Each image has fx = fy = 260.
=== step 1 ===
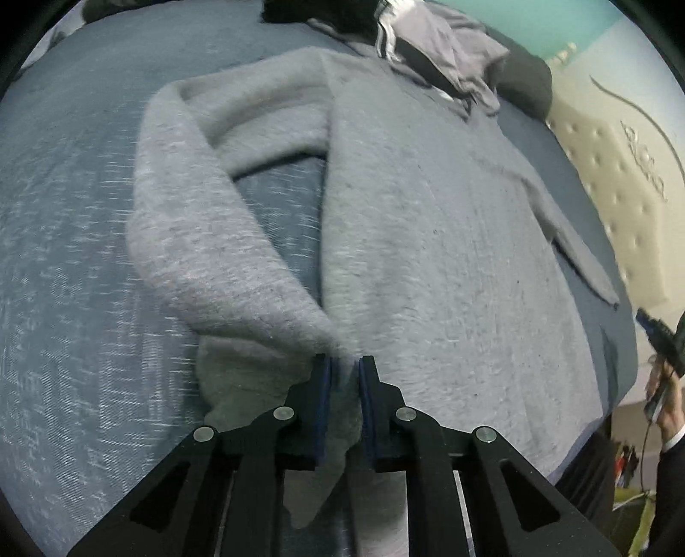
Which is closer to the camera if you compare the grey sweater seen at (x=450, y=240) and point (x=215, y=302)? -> point (x=215, y=302)
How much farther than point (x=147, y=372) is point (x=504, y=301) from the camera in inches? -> 4.8
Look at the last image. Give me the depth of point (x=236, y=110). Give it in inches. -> 6.0
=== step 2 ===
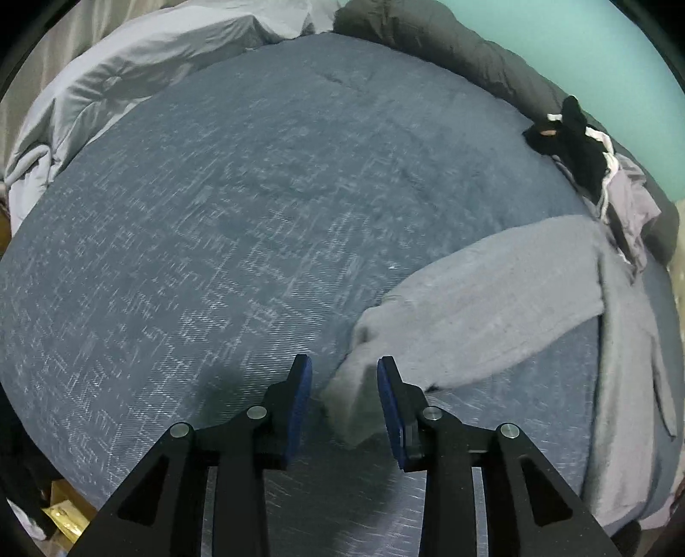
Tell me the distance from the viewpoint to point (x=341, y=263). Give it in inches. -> 7.4
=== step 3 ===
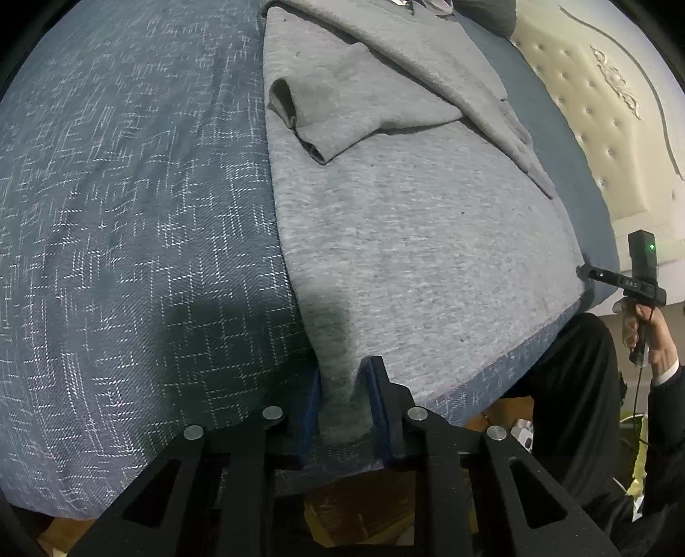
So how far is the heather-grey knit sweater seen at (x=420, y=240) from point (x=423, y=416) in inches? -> 4.5
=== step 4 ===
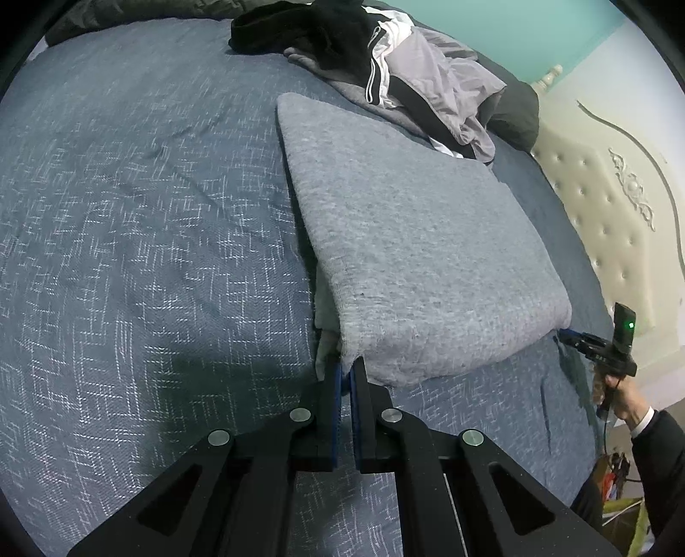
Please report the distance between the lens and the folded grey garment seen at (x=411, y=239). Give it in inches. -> 7.6
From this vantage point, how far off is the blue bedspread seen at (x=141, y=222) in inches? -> 4.8
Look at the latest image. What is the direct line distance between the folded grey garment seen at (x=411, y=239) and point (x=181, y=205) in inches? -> 6.5
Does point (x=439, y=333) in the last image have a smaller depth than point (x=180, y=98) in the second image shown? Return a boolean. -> True
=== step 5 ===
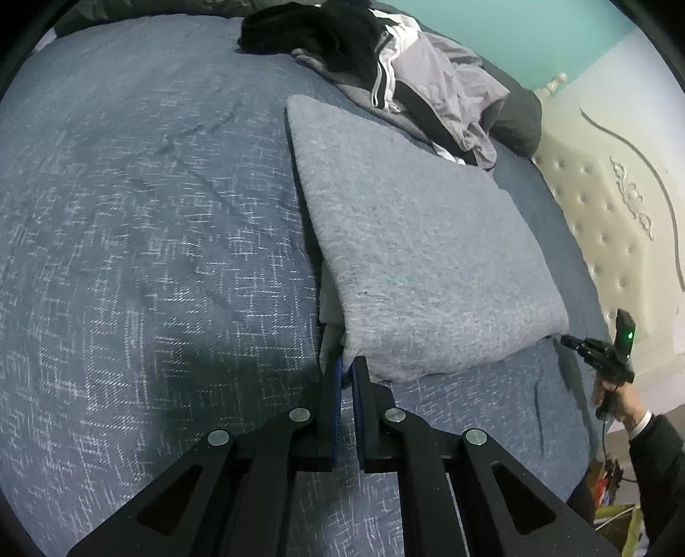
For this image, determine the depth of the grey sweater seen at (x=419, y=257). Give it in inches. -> 7.4
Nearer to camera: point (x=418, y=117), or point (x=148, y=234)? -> point (x=148, y=234)
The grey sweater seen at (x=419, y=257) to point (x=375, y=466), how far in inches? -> 6.1
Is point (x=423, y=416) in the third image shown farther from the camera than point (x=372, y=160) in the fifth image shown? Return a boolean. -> False
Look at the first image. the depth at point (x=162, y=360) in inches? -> 4.3
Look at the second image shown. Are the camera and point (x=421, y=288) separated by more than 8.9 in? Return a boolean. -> False
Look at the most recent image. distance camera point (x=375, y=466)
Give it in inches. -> 2.4
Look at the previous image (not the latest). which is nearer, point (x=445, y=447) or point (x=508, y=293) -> point (x=445, y=447)
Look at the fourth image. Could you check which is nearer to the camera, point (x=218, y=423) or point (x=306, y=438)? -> point (x=306, y=438)
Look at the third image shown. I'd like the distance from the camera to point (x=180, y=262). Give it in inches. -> 3.8
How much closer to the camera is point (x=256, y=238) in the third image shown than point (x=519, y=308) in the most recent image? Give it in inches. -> 4.6
